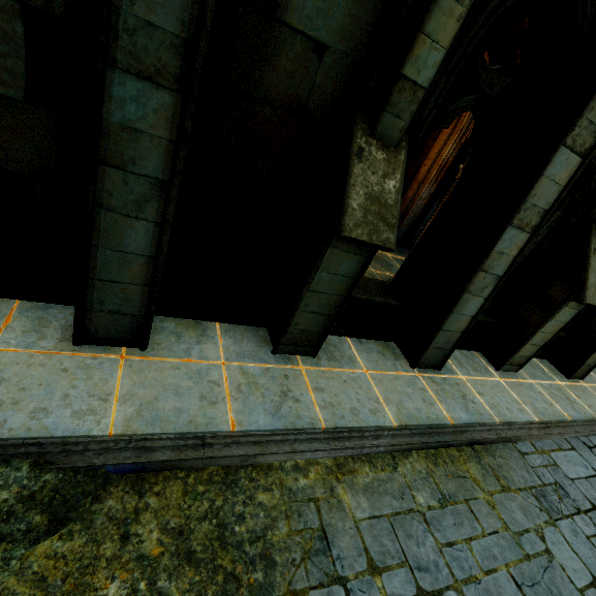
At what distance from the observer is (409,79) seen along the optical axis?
10.9 feet

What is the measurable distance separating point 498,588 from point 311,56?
5.75 metres

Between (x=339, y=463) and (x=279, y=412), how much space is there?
97 centimetres

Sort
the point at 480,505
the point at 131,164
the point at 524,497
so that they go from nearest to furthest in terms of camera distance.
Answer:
the point at 131,164, the point at 480,505, the point at 524,497

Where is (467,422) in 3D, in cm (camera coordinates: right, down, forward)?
(260, 193, 505)

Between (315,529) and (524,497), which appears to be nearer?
(315,529)

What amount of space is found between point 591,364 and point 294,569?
8.69m

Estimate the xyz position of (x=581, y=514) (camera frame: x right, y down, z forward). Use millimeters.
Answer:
(4153, 3194, 4820)

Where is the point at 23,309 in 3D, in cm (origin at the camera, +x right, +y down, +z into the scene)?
(-301, 13, 361)

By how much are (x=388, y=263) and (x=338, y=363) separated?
3647 millimetres

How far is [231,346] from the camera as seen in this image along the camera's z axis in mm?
4396

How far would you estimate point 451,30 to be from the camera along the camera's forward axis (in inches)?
124

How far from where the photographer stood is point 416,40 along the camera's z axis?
10.3ft

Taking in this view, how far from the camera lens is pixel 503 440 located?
549 centimetres

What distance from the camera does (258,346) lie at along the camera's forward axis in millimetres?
4604

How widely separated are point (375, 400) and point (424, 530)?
1548mm

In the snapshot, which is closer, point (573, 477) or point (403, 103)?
point (403, 103)

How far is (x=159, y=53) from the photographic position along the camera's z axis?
8.27ft

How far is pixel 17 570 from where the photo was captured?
225 cm

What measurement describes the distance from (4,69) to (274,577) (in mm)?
4743

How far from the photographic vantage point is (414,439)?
463cm

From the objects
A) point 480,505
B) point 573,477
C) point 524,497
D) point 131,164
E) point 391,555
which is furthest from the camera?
point 573,477

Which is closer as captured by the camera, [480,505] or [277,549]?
[277,549]
